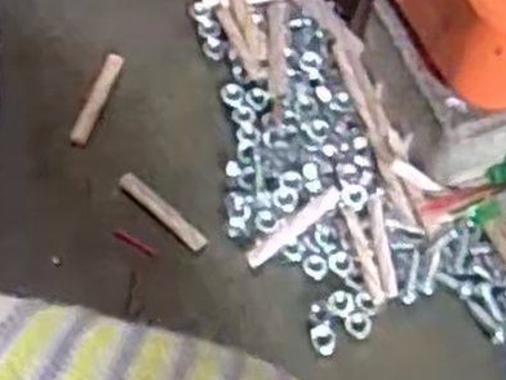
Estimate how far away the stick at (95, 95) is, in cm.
27.0
